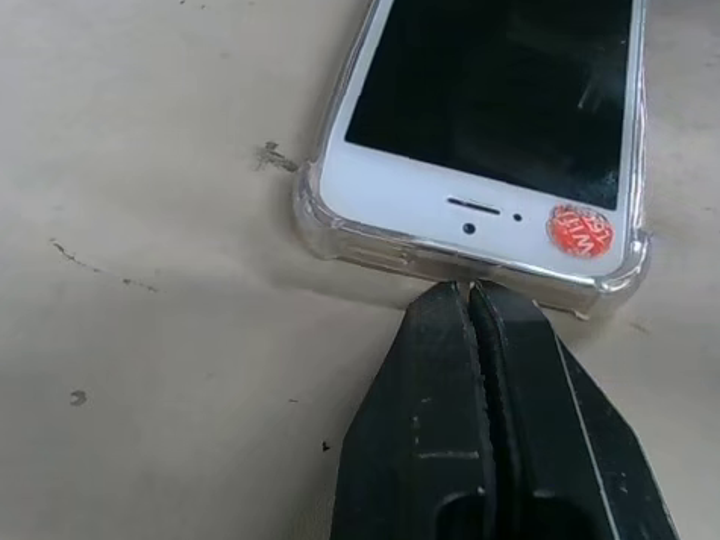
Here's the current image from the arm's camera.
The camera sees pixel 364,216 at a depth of 3.8 inches.
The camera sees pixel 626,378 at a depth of 3.6 inches.
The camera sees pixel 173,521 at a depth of 3.1 inches.
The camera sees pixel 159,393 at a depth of 3.4 inches.
